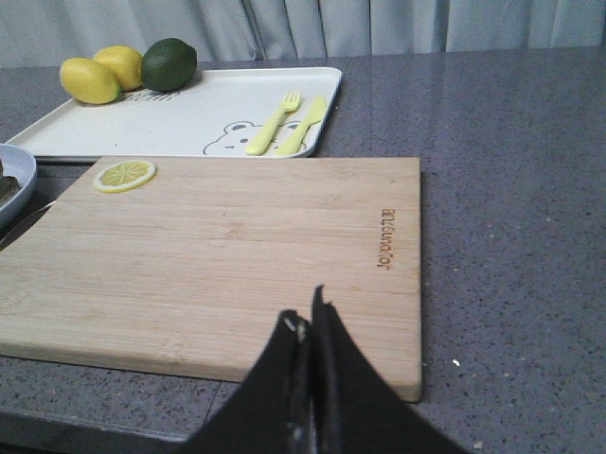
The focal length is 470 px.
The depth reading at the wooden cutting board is 34 centimeters.
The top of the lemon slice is 2 centimeters above the counter.
